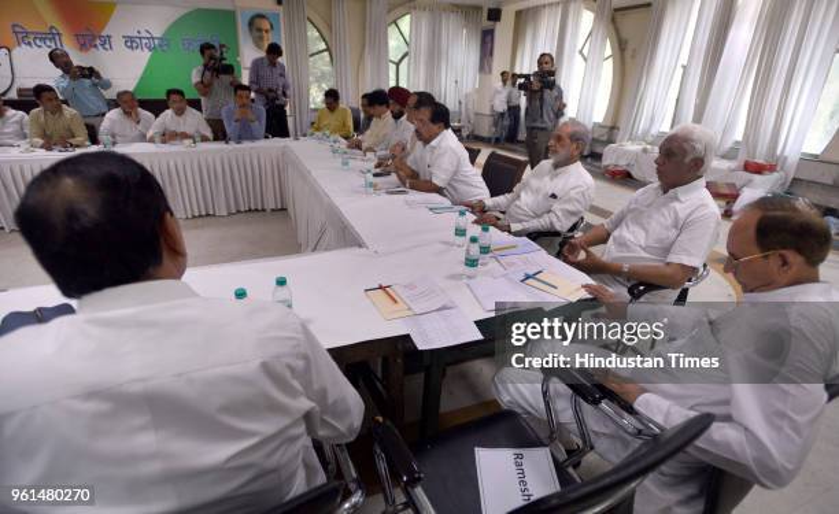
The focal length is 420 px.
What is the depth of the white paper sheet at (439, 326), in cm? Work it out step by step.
Endpoints: (409, 336), (474, 321)
Real span ≈ 21.1 cm
Apparent span = √((474 − 409)² + (336 − 321)²) = 67 px
Depth = focal length × real span ÷ apparent span = 420 × 21.1 ÷ 67 = 132.3 cm
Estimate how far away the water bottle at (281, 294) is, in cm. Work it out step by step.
Endpoints: (283, 275), (283, 306)
Real span ≈ 10.2 cm
Apparent span = 306 − 275 = 31 px
Depth = focal length × real span ÷ apparent span = 420 × 10.2 ÷ 31 = 138.2 cm
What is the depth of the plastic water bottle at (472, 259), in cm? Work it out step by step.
Endpoints: (473, 235), (470, 278)
Real span ≈ 17.5 cm
Apparent span = √((473 − 470)² + (278 − 235)²) = 43 px
Depth = focal length × real span ÷ apparent span = 420 × 17.5 ÷ 43 = 170.9 cm
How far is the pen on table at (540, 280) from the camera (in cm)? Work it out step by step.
Endpoints: (521, 278), (560, 288)
Real span ≈ 15.7 cm
Apparent span = √((560 − 521)² + (288 − 278)²) = 40 px
Depth = focal length × real span ÷ apparent span = 420 × 15.7 ÷ 40 = 164.8 cm
